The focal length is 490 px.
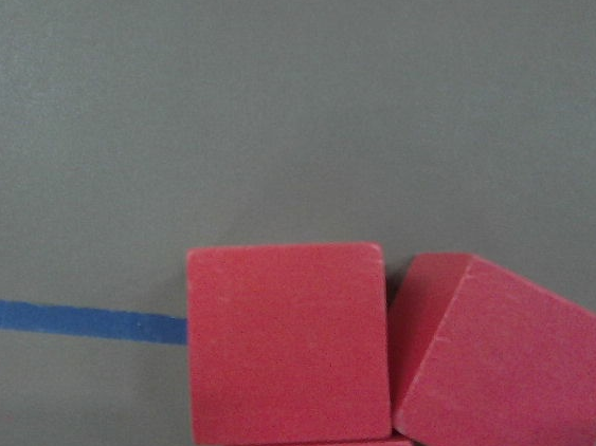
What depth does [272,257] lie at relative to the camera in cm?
12.6

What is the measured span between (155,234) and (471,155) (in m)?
0.118

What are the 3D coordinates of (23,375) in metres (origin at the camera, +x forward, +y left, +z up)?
(0.167, 0.095, -0.053)

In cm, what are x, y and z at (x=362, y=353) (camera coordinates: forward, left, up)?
(12.5, -1.6, -3.3)

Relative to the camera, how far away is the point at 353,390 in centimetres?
12.5

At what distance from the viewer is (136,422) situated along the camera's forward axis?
0.552 feet

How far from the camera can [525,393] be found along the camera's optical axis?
12.8 cm

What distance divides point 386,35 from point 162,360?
0.466 feet

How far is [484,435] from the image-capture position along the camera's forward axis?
4.98 inches

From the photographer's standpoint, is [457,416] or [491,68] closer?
[457,416]

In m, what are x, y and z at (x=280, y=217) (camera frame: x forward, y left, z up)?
(0.176, 0.006, 0.002)

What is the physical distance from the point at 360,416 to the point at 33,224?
127 mm

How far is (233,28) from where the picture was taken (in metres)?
0.178

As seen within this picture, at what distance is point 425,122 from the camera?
0.594 feet

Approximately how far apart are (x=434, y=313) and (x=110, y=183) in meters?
0.117

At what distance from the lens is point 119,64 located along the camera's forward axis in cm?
17.5

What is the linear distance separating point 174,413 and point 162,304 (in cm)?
3.8

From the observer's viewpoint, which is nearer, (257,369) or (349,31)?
(257,369)

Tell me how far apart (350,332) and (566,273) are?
0.102 m

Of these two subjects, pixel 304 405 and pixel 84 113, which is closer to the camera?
pixel 304 405

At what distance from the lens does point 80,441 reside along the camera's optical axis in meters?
0.167
